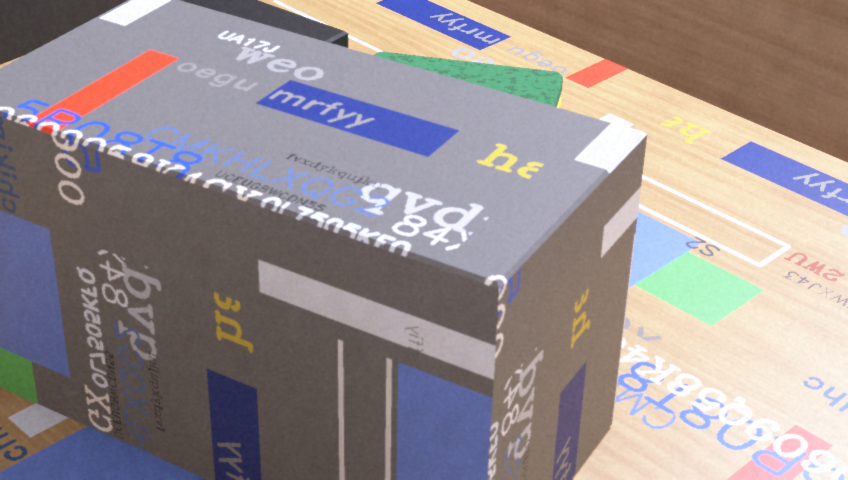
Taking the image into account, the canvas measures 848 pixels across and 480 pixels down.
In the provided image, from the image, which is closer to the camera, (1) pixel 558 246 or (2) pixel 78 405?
(1) pixel 558 246

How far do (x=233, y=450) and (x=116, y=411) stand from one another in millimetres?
32

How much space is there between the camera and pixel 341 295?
0.896ft

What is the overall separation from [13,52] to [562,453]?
0.265m

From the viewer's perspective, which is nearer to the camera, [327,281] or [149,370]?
[327,281]

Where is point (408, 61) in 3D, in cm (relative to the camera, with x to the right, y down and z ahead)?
(-0.5, -5.3, 44.0)

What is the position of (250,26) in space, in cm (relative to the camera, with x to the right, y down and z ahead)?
(-3.9, -4.8, 33.6)

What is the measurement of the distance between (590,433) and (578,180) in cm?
7.1

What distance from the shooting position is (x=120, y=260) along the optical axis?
0.302 m

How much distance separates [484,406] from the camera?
26.8 centimetres

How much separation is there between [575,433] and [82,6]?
26.9cm

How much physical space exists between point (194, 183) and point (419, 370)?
2.18 inches

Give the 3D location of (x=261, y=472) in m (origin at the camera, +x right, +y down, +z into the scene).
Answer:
(-0.034, 0.049, 0.311)

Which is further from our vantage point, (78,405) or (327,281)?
(78,405)

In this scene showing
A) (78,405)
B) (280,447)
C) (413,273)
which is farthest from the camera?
(78,405)

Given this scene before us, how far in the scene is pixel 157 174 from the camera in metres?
0.283

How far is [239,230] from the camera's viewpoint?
27.9 centimetres

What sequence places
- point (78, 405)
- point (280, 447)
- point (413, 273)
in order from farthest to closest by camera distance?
1. point (78, 405)
2. point (280, 447)
3. point (413, 273)

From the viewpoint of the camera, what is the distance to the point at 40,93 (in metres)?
0.307

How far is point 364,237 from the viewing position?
10.39 inches

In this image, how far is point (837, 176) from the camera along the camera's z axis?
0.439 meters

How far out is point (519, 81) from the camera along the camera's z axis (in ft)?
1.412

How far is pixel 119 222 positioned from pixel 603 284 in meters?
0.099
